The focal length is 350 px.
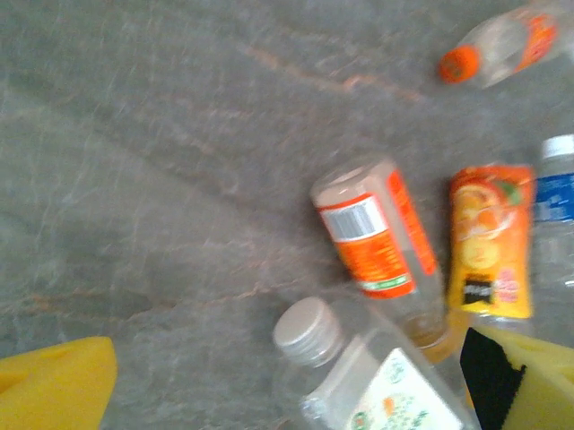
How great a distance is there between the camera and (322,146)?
0.272 m

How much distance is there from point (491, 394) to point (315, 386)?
0.140 metres

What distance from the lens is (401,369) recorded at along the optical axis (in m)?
0.224

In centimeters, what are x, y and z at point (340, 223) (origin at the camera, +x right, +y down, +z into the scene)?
(3.7, 0.5, 22.4)

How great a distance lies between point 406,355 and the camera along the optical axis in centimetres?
22.7

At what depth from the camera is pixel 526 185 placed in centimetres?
28.7

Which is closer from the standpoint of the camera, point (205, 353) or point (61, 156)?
point (61, 156)

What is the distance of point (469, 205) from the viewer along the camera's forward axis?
300 mm

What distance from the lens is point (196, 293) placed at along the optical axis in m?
0.219

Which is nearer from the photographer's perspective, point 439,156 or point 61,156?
point 61,156

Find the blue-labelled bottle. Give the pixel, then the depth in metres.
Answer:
(560, 216), 0.357 metres

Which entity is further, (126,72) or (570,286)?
(570,286)

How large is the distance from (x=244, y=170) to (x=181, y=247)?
66 mm

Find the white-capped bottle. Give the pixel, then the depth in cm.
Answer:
(359,386), 21.1 cm

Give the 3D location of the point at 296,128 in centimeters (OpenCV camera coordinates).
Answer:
(1.0, -6.5, 26.2)

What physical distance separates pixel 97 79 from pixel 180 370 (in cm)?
17.8

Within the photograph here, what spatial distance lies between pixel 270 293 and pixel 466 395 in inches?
8.77

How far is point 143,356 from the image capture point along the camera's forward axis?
20.2cm

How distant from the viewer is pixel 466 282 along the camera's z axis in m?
0.291
